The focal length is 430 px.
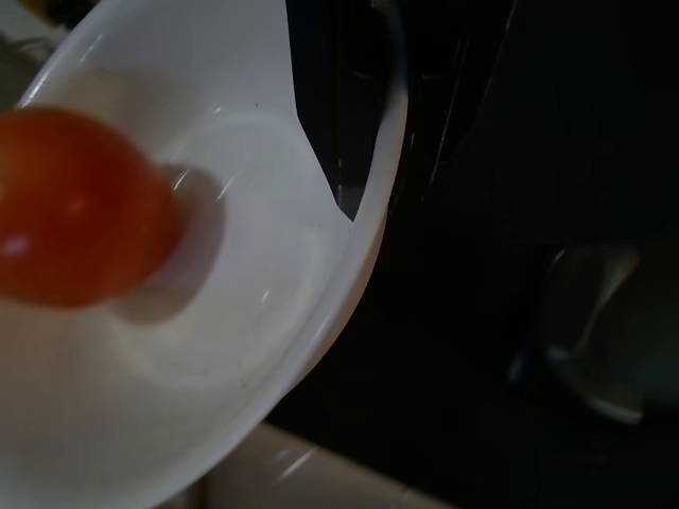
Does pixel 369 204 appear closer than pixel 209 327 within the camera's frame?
Yes

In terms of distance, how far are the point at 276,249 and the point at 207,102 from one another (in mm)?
69

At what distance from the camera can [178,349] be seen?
0.469ft

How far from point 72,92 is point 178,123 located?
0.135ft

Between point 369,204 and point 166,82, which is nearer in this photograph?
point 369,204

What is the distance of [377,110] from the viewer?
0.232ft

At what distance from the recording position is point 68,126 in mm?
138

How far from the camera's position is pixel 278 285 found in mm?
133

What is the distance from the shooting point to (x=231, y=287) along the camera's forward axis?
14.2 cm

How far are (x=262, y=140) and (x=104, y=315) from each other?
85 mm

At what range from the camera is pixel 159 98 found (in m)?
0.165

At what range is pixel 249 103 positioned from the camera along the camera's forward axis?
0.157m

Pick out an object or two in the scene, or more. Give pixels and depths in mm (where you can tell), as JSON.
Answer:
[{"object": "orange-red round fruit", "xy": [80, 207]}, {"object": "white bowl", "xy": [213, 351], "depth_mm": 137}]

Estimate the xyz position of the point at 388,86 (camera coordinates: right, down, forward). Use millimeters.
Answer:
(8, -26, 69)

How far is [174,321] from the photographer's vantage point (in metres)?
0.148

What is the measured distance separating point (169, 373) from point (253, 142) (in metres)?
0.084

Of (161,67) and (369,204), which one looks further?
(161,67)

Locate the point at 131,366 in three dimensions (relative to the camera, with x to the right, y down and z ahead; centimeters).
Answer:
(-7.0, 3.9, 14.4)
